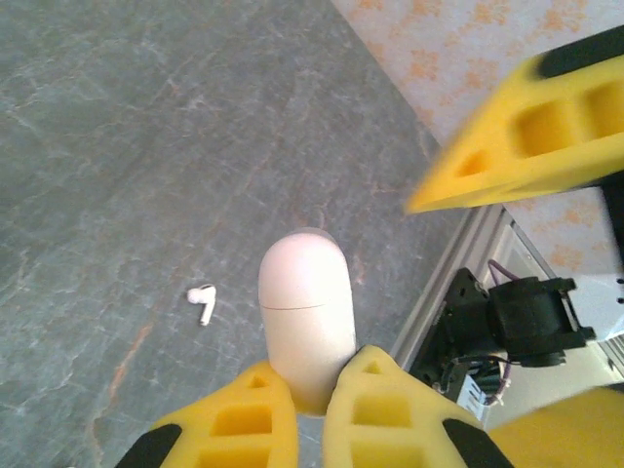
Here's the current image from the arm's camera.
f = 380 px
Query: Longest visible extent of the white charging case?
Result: 4.1 centimeters
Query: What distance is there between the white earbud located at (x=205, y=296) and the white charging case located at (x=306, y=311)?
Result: 25.0 centimeters
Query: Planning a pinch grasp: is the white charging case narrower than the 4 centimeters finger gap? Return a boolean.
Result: true
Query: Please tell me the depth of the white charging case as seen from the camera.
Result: 8.1 centimeters
